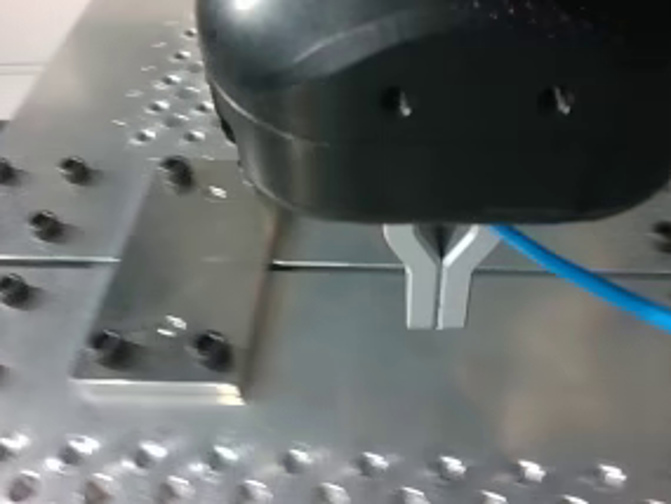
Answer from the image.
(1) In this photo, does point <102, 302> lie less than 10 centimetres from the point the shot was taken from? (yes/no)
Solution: No.
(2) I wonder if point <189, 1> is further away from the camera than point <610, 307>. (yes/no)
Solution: Yes.
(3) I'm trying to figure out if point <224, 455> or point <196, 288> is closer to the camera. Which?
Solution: point <224, 455>
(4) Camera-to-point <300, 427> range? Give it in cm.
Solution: 19.4
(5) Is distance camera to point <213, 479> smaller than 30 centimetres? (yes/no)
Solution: Yes.
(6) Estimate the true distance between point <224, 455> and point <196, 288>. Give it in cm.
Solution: 5.9
